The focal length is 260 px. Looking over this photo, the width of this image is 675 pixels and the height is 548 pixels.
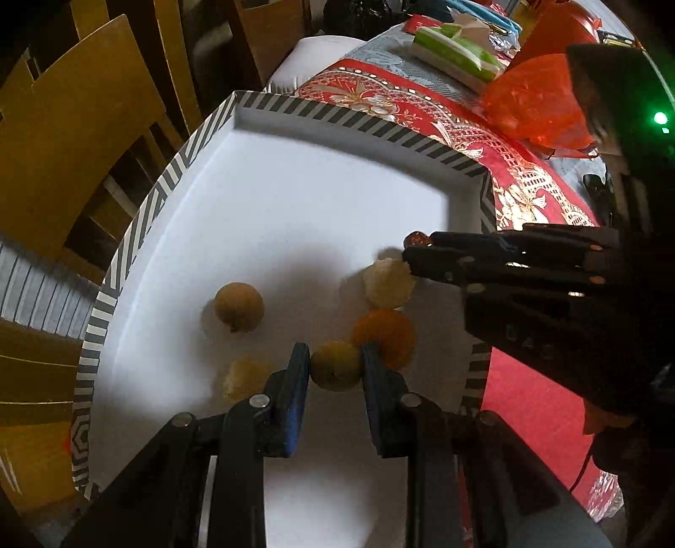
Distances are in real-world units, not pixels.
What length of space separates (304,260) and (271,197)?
0.177 ft

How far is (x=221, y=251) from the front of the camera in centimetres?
15.7

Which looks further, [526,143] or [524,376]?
[526,143]

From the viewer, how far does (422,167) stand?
0.629ft

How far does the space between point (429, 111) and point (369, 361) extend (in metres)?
0.288

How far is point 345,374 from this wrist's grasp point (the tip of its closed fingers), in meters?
0.024

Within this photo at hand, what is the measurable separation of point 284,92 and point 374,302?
2.097 ft

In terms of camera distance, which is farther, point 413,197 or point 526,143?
point 526,143

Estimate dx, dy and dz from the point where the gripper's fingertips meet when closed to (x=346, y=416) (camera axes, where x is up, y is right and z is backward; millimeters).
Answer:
(-43, 7, -8)

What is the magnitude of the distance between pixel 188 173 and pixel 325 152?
10.9 cm

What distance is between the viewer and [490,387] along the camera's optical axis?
6.17 inches

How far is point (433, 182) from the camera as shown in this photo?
197 millimetres

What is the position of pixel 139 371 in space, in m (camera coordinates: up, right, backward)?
(-0.057, -0.126, -0.125)

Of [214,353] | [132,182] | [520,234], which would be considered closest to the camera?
[520,234]

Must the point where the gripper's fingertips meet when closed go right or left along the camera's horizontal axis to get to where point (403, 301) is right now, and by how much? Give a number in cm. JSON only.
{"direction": "right", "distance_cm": 4.0}

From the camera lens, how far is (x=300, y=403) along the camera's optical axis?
9.0 centimetres

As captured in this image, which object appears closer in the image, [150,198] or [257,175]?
[150,198]

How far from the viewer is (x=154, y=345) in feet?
0.434

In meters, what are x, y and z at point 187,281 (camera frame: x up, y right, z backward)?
(0.001, -0.095, -0.148)

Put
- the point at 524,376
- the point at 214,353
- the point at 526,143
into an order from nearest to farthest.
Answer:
the point at 214,353 < the point at 524,376 < the point at 526,143

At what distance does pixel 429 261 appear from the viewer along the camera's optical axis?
130 millimetres

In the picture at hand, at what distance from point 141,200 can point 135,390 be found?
2.349ft

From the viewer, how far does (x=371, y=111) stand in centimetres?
22.4

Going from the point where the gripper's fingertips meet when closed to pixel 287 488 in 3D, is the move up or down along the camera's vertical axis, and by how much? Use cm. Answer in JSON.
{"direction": "down", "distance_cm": 9.0}

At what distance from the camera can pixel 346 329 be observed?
0.504 feet

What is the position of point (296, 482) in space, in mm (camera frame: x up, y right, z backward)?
(-120, -23, -121)

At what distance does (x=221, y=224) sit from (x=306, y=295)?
77mm
